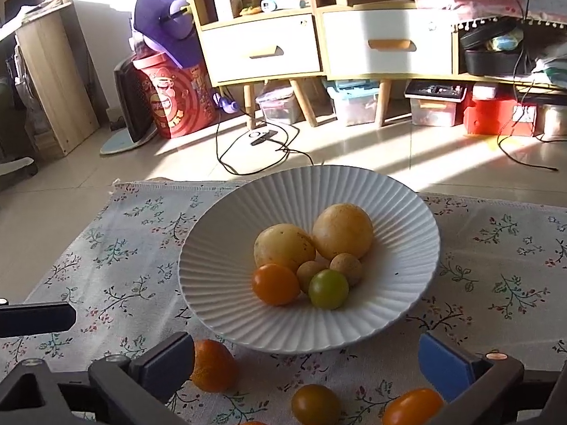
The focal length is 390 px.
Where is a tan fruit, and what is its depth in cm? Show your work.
Pixel: (342, 228)
Opposite edges: (312, 232), (372, 230)
Size in pixels = sqrt((372 - 312)**2 + (232 - 230)**2) = 60 px
Physical size ~ 4.8 cm
Depth = focal length * physical size / size in pixels = 390 * 4.8 / 60 = 31.2 cm
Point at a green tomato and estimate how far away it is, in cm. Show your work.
Pixel: (328, 291)
Opposite edges: (323, 309), (333, 270)
Size in pixels = sqrt((333 - 323)**2 + (309 - 270)**2) = 40 px
Physical size ~ 2.8 cm
Depth = focal length * physical size / size in pixels = 390 * 2.8 / 40 = 27.3 cm
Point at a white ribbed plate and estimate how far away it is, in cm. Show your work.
Pixel: (216, 265)
Opposite edges: (180, 283), (439, 234)
Size in pixels = sqrt((439 - 180)**2 + (283 - 234)**2) = 264 px
Physical size ~ 20.2 cm
Depth = focal length * physical size / size in pixels = 390 * 20.2 / 264 = 29.8 cm
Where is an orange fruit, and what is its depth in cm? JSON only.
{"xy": [216, 368], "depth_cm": 24.1}
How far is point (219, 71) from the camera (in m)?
1.14
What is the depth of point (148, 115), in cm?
136.5
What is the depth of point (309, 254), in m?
0.31
